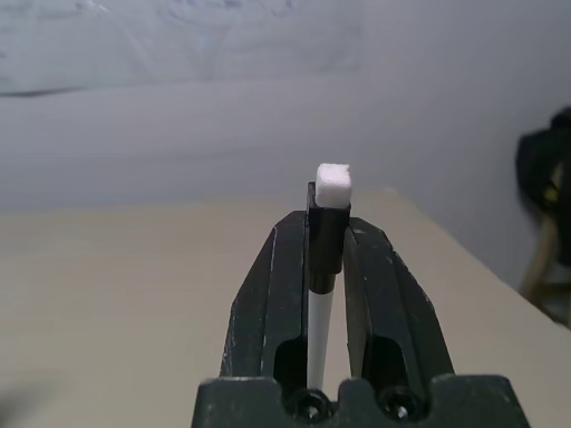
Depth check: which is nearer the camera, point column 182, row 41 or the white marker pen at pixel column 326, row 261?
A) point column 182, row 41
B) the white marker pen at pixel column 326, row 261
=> B
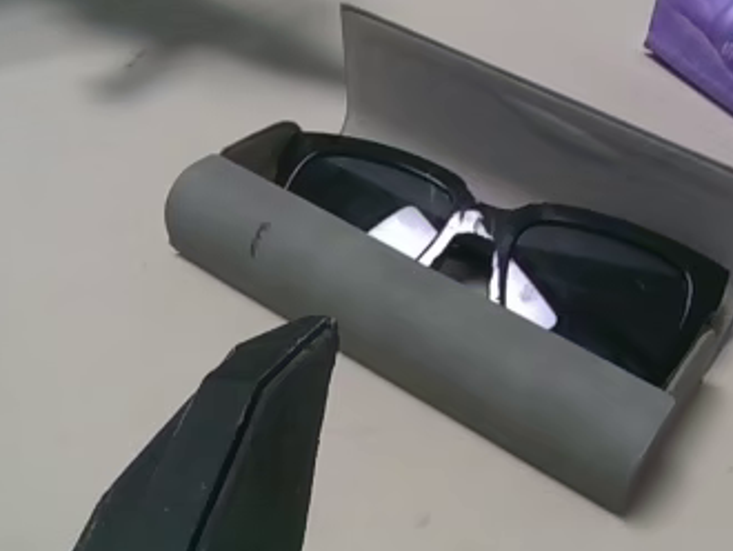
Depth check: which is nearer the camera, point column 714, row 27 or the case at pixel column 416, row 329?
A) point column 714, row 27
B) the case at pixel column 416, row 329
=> B
